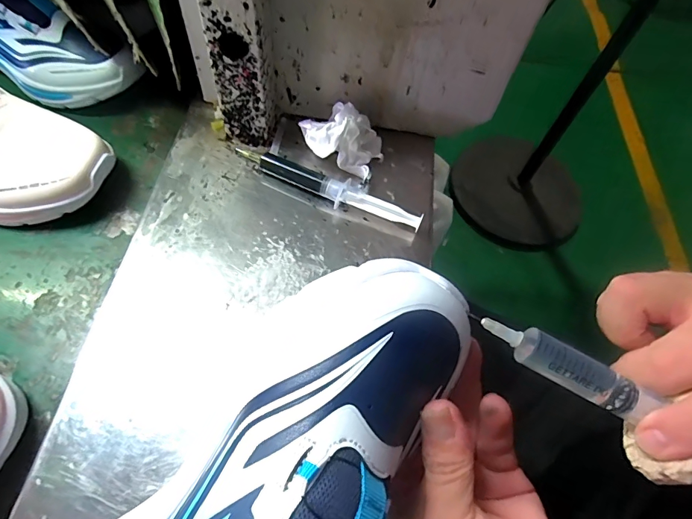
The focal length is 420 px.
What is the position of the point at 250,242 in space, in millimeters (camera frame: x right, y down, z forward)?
(-75, -13, 336)

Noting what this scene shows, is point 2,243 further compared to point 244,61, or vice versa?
point 2,243

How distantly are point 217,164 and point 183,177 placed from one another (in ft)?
0.10

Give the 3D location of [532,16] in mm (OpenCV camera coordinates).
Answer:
(134, -174, 303)

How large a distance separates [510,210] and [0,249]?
1148 millimetres

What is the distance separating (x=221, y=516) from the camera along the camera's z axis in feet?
0.47

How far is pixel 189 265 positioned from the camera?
0.33 meters

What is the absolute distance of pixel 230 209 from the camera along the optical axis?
13.79 inches

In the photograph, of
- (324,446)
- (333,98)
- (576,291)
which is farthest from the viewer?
(576,291)

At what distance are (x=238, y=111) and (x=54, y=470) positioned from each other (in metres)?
0.28

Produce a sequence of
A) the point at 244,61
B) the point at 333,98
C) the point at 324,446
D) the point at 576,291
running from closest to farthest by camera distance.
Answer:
the point at 324,446 < the point at 244,61 < the point at 333,98 < the point at 576,291

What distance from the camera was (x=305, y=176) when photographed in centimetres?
35.8

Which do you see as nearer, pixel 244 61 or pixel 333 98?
pixel 244 61

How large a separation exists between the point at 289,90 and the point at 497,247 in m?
0.95

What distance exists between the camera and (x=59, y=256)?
35.0 cm

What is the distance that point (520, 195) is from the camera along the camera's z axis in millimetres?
1218

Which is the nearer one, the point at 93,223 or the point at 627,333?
the point at 627,333

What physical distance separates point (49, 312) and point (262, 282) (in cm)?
16.8

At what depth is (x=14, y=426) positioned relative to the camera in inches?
10.87

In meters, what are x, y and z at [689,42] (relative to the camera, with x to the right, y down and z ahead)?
(0.971, -0.613, 1.199)

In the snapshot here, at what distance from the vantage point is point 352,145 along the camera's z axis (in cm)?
35.8

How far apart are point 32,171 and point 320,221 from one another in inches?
8.92

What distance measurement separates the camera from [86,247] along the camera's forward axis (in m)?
0.36
